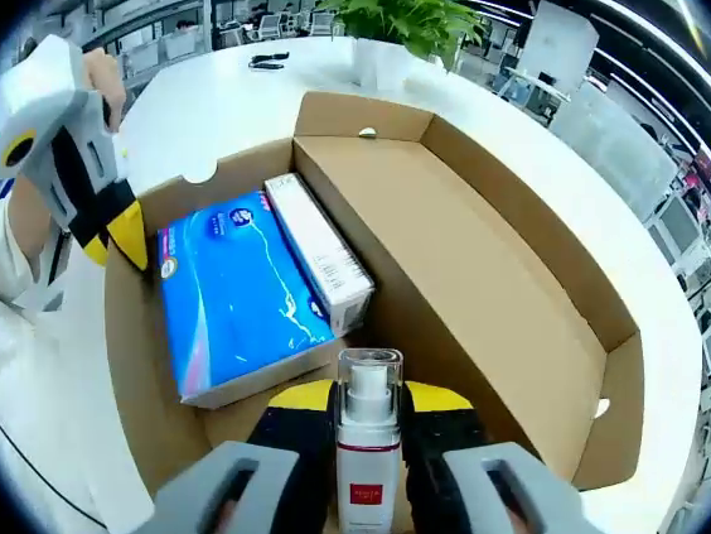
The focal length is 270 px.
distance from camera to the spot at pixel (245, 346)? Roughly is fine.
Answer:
Roughly 12 cm from the viewpoint.
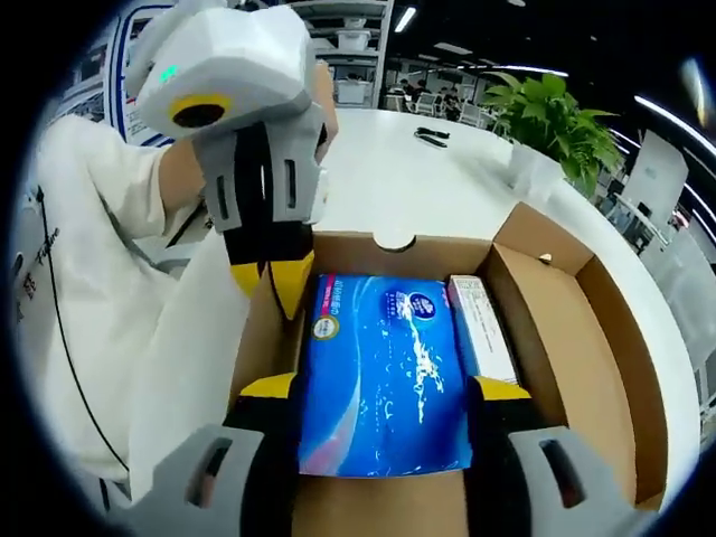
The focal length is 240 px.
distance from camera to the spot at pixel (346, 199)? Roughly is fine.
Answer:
Roughly 36 cm from the viewpoint.
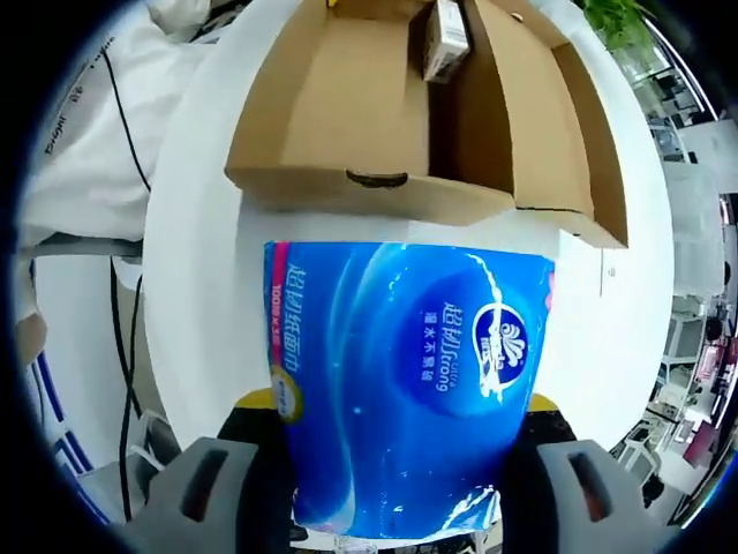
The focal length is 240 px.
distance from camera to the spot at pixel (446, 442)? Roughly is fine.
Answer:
Roughly 6 cm from the viewpoint.
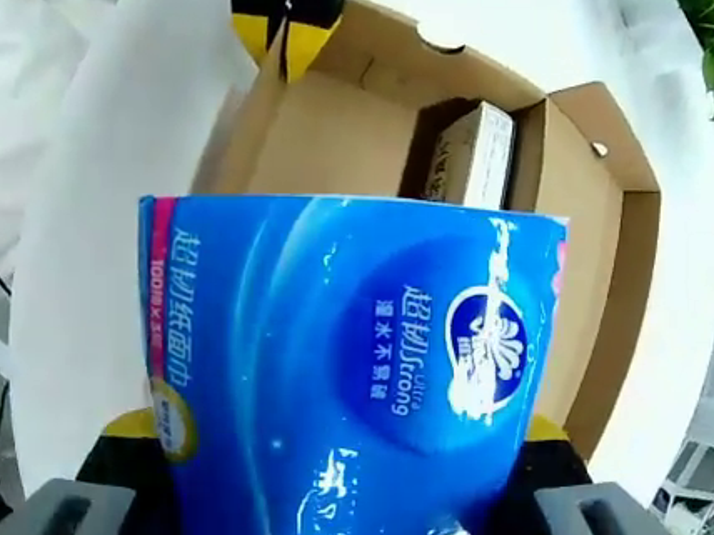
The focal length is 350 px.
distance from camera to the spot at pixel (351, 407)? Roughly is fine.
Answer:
Roughly 6 cm from the viewpoint.
